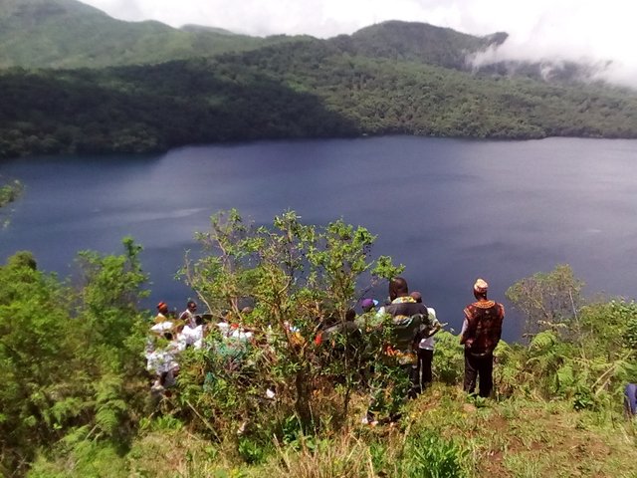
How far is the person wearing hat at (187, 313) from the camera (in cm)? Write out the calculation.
Endpoints: (190, 299), (190, 327)
Real size ≈ 31.9 cm
Apparent size = 327 - 299 = 28 px
Focal length ≈ 520 px
Depth = focal length · real size / apparent size = 520 · 31.9 / 28 = 592.4 cm
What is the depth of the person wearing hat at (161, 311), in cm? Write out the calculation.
Endpoints: (163, 301), (159, 323)
Real size ≈ 25.9 cm
Apparent size = √((163 - 159)² + (323 - 301)²) = 22 px
Depth = focal length · real size / apparent size = 520 · 25.9 / 22 = 612.2 cm
